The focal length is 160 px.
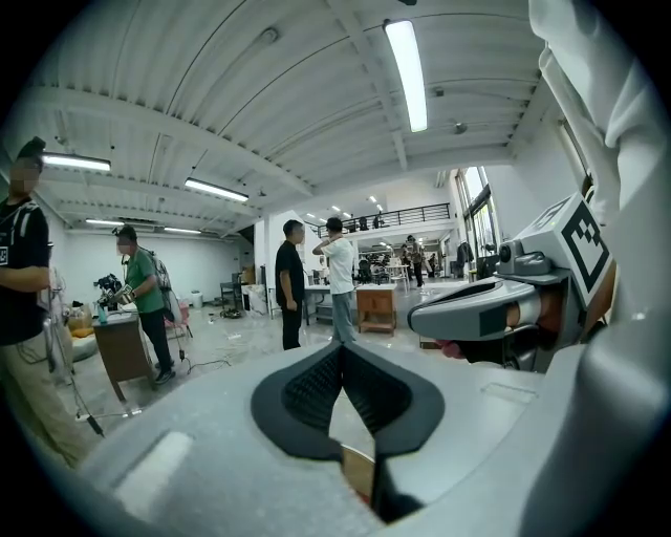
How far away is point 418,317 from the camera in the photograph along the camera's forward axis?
0.406 feet

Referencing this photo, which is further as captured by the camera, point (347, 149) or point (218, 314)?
point (218, 314)

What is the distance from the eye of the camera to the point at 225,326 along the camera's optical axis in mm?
2763

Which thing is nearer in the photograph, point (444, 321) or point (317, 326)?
point (444, 321)

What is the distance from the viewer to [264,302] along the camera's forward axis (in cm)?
374.1

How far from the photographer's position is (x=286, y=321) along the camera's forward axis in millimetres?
1588

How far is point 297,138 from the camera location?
67.61 inches

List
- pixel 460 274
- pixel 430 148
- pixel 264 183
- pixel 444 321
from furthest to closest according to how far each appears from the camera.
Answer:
pixel 460 274, pixel 264 183, pixel 430 148, pixel 444 321

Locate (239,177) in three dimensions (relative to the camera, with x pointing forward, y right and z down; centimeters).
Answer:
(233.7, -176.6, -157.2)

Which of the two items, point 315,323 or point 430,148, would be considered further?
point 315,323

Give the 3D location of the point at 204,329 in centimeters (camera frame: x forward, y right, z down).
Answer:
(248.0, -267.1, 128.2)

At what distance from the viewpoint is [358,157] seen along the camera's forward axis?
88.23 inches

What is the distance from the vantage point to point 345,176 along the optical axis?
2753 millimetres

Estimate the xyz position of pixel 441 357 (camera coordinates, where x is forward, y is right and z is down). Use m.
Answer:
(1.498, 1.198, 1.063)

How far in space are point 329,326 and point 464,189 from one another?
6.802 meters

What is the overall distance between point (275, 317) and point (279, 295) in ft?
7.739

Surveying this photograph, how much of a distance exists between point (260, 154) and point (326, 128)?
104.1cm

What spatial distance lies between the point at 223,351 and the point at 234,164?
9.227ft

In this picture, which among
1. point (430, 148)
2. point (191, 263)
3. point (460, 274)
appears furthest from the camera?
point (460, 274)

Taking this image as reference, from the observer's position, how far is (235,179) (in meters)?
2.369

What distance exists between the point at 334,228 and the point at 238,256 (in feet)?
17.375

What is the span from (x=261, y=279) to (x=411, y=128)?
4570 millimetres

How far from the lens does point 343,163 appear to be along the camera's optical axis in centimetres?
236.2
